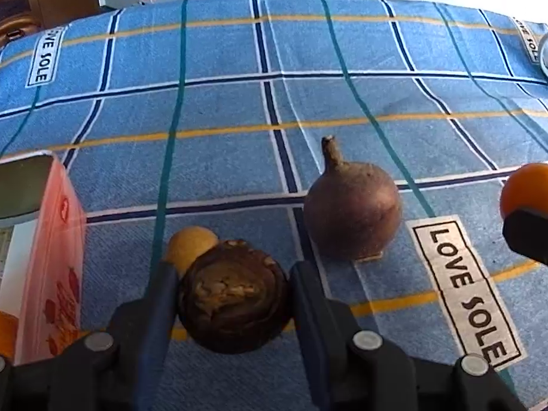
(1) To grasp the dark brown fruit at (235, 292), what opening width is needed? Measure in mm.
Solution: 36 millimeters
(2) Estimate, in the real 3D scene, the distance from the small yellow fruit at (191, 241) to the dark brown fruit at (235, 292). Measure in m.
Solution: 0.060 meters
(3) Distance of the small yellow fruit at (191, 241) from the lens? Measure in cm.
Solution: 16.4 centimeters
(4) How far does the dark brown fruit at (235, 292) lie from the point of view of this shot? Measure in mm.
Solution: 107 millimeters
